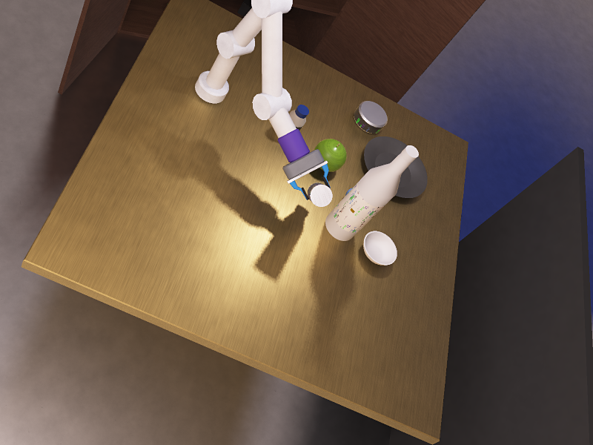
dist the bottle @ [319, 194] to the surface at [274, 54] (feet): 1
the bowl @ [379, 248] or the surface at [279, 410] nearer camera: bowl @ [379, 248]
the bottle @ [319, 194] distance to camera (feet): 5
estimated depth of the can @ [370, 117] (feet): 6
estimated depth of the surface at [337, 160] (feet): 6
distance between the bowl @ [379, 248] and the surface at [315, 202] (feet): 1
closer one (the surface at [373, 120], the surface at [565, 39]): surface at [373, 120]
measured distance the surface at [565, 39] to the can @ [370, 117] (feet): 9
